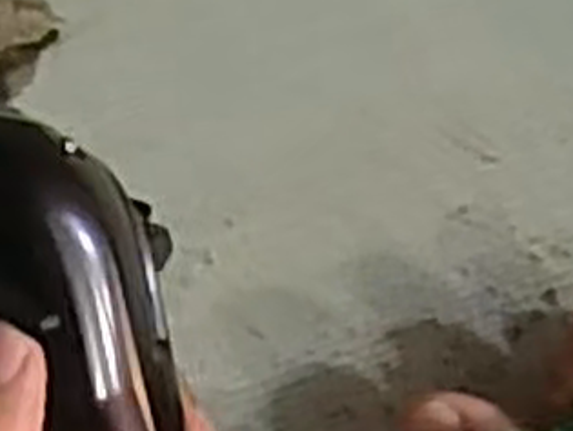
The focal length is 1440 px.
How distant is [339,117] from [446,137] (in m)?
0.033

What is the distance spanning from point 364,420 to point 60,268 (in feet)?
0.394

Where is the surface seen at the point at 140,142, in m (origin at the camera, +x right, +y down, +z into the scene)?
(-0.044, -0.022, 0.436)

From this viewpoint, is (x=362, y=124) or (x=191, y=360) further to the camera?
(x=362, y=124)

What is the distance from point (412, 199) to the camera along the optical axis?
42.5 cm

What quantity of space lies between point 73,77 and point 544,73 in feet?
0.475

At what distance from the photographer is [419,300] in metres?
0.405

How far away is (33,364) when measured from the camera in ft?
0.907

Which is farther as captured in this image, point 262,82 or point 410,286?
point 262,82

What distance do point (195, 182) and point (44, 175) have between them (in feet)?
0.437

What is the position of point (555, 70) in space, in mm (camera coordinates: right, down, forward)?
(82, -44, 448)

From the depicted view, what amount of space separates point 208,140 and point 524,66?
0.327ft

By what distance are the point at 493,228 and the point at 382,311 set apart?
4.2cm

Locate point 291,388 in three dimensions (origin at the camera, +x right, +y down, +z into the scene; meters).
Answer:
(0.001, 0.047, 0.391)

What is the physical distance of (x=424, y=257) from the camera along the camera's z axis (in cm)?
41.2

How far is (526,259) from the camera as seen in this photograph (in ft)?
1.348

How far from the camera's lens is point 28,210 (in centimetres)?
29.0

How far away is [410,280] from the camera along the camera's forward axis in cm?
40.8

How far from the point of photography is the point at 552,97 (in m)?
0.443

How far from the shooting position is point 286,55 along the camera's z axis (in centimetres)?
45.3
